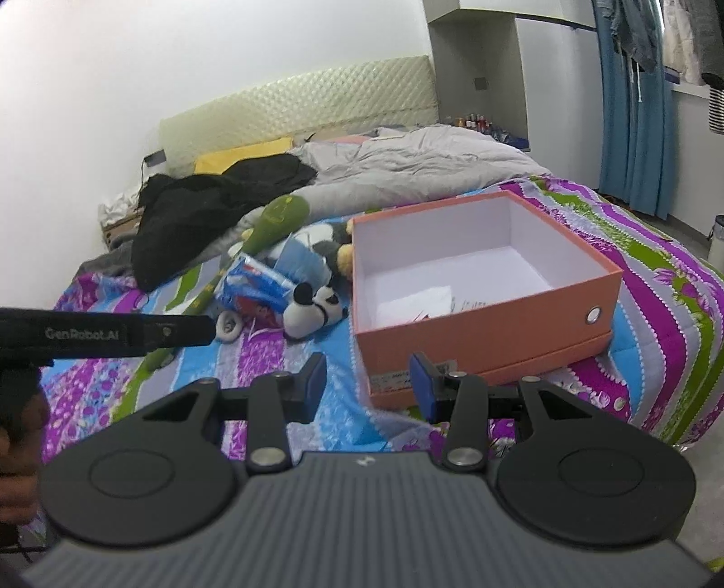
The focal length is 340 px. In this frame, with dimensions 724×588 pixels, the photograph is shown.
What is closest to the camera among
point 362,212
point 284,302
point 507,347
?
point 507,347

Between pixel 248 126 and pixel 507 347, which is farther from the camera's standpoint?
pixel 248 126

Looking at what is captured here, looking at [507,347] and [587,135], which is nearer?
[507,347]

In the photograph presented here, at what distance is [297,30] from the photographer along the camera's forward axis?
168.8 cm

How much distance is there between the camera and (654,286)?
0.42 metres

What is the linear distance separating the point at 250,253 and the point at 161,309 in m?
0.28

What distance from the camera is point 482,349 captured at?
0.33m

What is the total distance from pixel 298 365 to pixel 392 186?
56.8 cm

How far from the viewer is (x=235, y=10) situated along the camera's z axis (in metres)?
1.54

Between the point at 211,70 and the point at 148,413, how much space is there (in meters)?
2.38

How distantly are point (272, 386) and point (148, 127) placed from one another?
8.232ft

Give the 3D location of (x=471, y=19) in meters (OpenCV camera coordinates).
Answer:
(0.633, -1.613, 1.542)

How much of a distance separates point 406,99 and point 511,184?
1371mm

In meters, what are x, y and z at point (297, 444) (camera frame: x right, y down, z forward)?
(-0.080, 0.185, 0.341)

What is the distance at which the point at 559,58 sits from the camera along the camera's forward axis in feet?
4.96

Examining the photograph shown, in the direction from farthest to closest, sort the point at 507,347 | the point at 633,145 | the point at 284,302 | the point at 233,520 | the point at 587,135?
the point at 587,135
the point at 633,145
the point at 284,302
the point at 507,347
the point at 233,520

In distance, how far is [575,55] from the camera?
1503 millimetres

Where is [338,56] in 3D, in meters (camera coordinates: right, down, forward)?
(-0.197, -1.442, 1.812)

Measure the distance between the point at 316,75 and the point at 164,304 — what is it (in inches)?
69.02

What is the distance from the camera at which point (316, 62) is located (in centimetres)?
181.3

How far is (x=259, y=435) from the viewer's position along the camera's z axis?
0.06 meters

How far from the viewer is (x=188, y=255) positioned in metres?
0.79

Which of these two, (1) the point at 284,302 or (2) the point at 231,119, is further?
(2) the point at 231,119
